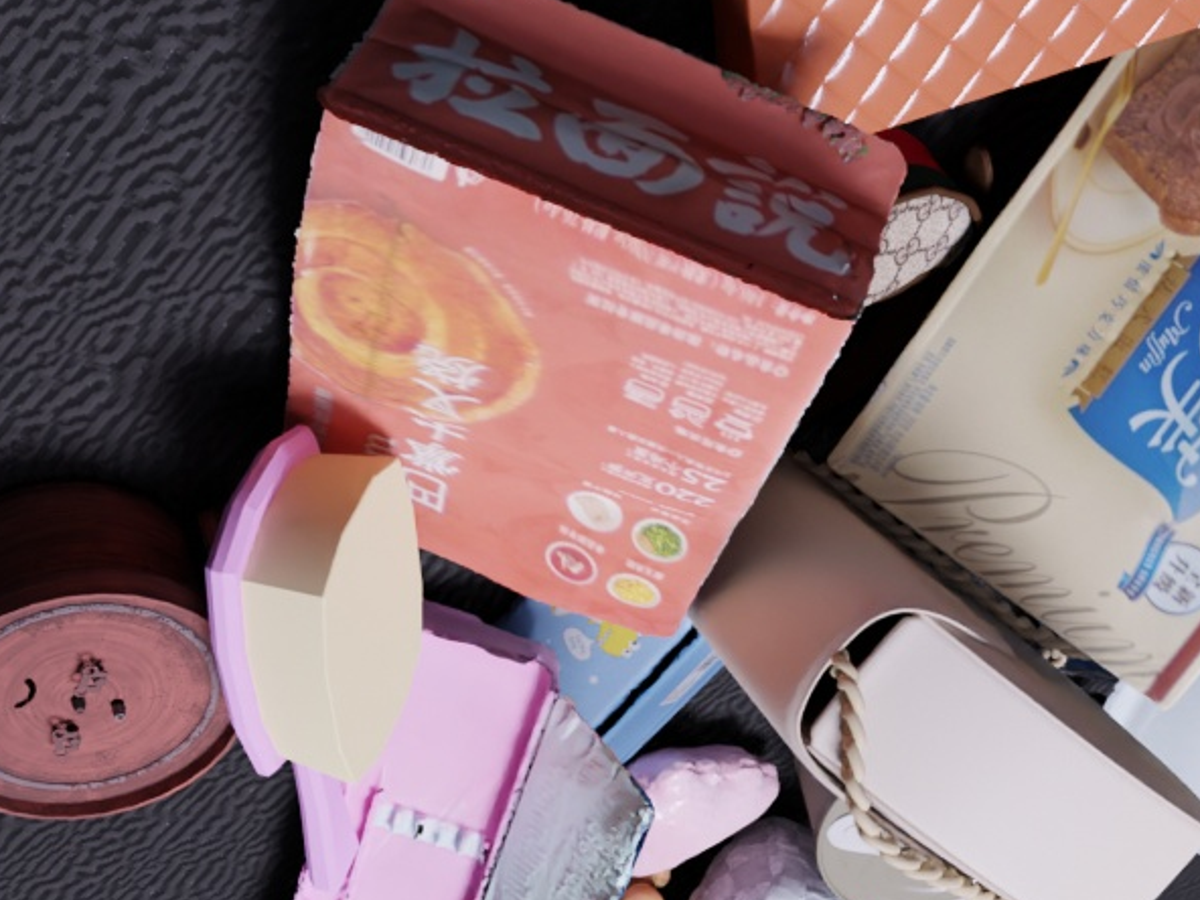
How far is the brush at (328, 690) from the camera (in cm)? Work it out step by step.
Edge pixels: (290, 430), (337, 892)
True size across the view: about 17.5 cm
Size in pixels = sqrt((337 - 290)^2 + (892 - 430)^2) = 464 px
Focal length: about 1860 px
Distance from the camera = focal length * true size / size in pixels = 1860 * 17.5 / 464 = 70.2 cm
